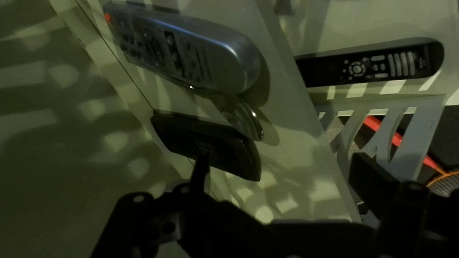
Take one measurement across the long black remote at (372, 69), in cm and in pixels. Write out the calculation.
Physical size: about 5.1 cm
Edge pixels: (369, 50), (374, 81)
Size in pixels = sqrt((374 - 369)^2 + (81 - 50)^2) = 31 px
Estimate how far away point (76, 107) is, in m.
0.292
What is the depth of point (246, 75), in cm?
15.2
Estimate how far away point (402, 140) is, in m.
0.369
